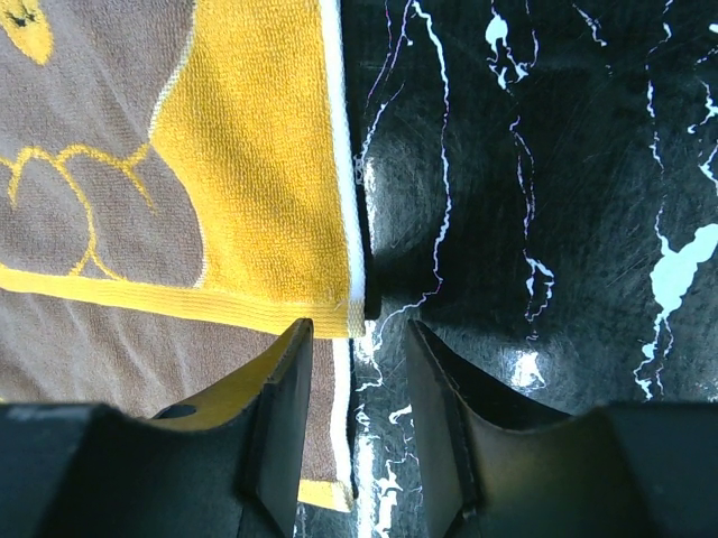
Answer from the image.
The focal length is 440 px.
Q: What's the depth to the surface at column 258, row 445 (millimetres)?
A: About 73 millimetres
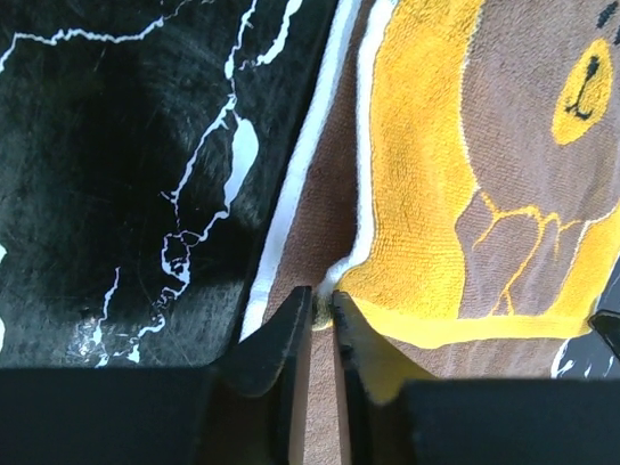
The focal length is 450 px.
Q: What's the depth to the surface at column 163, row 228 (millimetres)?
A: About 132 millimetres
